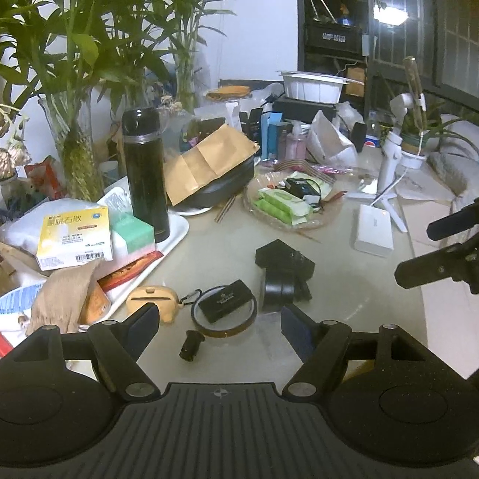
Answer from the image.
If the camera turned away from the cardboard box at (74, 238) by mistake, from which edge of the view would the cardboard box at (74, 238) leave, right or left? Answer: left
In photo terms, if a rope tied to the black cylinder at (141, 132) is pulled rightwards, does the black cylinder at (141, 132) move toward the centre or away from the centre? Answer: toward the centre
